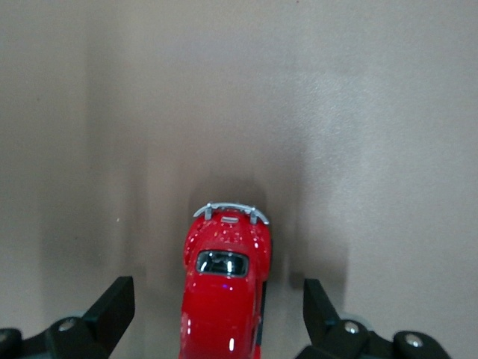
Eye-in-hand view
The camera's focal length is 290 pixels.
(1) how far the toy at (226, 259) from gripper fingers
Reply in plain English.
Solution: Straight-line range from the fingertips to the toy at (226, 259): 44 mm.
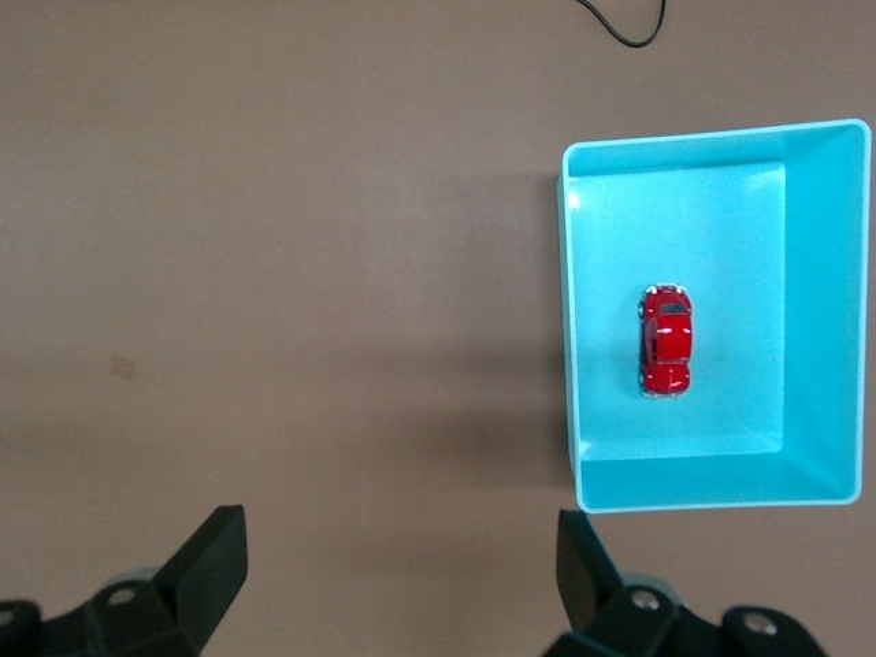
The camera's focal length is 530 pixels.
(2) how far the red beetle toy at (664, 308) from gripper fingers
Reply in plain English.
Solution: Straight-line range from the fingertips to the red beetle toy at (664, 308): 420 mm.
